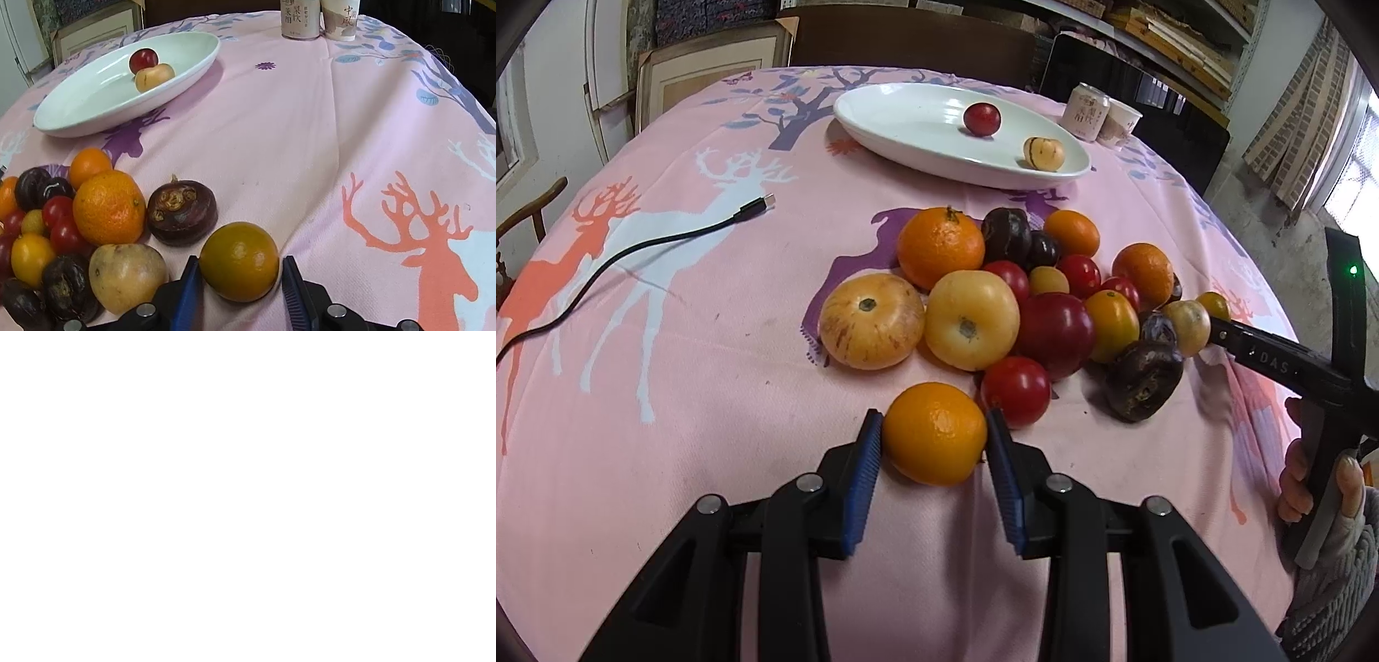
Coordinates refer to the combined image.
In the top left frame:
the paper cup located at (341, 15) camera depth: 29.7 cm
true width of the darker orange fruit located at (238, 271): 3.7 cm
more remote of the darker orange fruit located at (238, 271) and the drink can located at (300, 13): The drink can
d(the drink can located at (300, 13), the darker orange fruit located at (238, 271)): 38.5 cm
